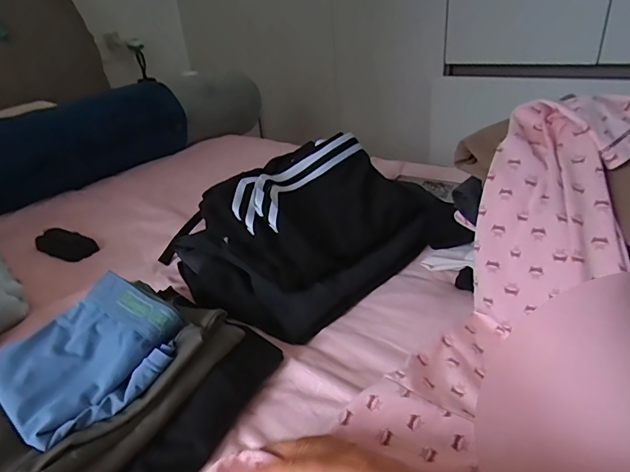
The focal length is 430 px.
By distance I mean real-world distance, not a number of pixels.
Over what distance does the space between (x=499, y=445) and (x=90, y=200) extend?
0.830 m

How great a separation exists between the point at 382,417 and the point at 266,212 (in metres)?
0.263

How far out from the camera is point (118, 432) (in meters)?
0.329

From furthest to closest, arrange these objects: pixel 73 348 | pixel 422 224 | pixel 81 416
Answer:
pixel 422 224 → pixel 73 348 → pixel 81 416

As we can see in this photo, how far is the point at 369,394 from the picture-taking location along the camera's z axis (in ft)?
1.198

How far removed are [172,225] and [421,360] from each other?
1.619 ft

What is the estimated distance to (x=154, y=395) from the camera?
349 millimetres

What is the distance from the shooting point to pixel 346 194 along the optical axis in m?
0.572

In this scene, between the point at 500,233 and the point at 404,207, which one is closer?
the point at 500,233

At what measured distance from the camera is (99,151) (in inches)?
40.69

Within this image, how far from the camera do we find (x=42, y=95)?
1310 mm

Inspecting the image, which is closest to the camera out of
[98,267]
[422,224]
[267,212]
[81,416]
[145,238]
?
[81,416]

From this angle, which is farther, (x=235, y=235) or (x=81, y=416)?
(x=235, y=235)

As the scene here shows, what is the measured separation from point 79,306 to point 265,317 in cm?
18.2

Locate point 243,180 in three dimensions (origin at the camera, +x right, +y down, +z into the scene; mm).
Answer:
(-94, -73, 568)

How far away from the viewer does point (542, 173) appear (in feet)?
1.372

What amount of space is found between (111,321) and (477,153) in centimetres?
39.7

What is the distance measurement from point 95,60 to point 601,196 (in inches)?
62.23

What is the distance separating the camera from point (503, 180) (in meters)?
0.433

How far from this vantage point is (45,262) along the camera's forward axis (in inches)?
26.46

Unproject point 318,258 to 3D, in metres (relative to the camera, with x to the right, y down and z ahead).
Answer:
(0.004, 0.026, 0.502)

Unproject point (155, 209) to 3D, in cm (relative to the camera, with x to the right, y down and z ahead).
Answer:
(-29.6, -4.8, 80.6)

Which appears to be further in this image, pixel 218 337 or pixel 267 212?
pixel 267 212
